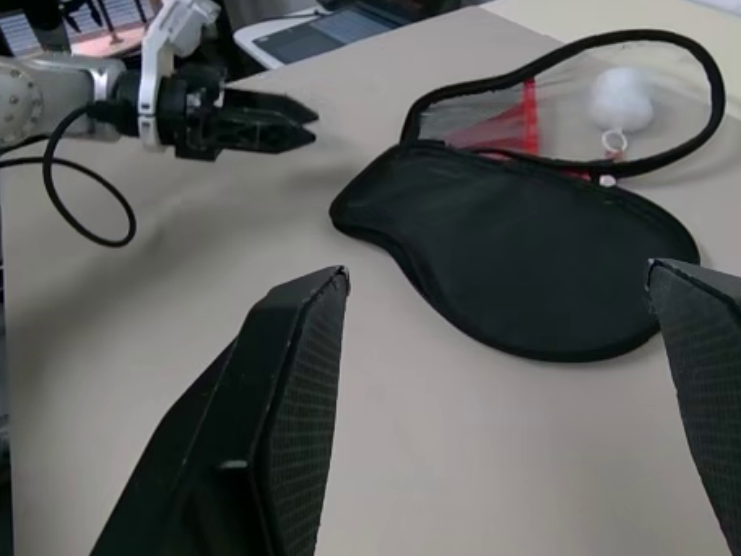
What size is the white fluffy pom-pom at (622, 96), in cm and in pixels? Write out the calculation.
True span: about 5.8 cm
Endpoints: (622, 67), (622, 130)
Span in pixels = 130 - 67 = 63 px
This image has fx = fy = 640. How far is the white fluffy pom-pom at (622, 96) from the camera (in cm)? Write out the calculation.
Depth = focal length * true span / span in pixels = 640 * 5.8 / 63 = 58.9 cm
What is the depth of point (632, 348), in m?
0.372
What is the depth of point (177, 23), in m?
0.460
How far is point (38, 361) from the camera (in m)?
0.406
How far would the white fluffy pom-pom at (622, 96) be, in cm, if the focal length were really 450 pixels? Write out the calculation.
Depth = focal length * true span / span in pixels = 450 * 5.8 / 63 = 41.4 cm
